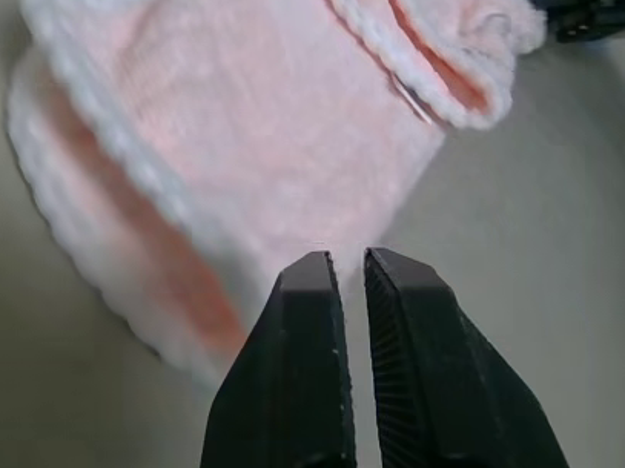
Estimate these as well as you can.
Give the depth of point <194, 54> relative to the camera. Round it. Answer in a sentence.
Relative to the camera, point <194, 54> sits at a depth of 17 cm.
Depth estimate for point <389, 68>, please. Round it. Tell me briefly.
The distance between the lens and point <389, 68> is 22 cm.
what depth is point <484, 223> at
Round it. Tell me briefly.
The camera depth at point <484, 223> is 26 cm.
Length of the straight line joining point <484, 223> and point <389, 68>? Round it. Tell me briefly.
The distance separating point <484, 223> and point <389, 68> is roughly 8 cm.
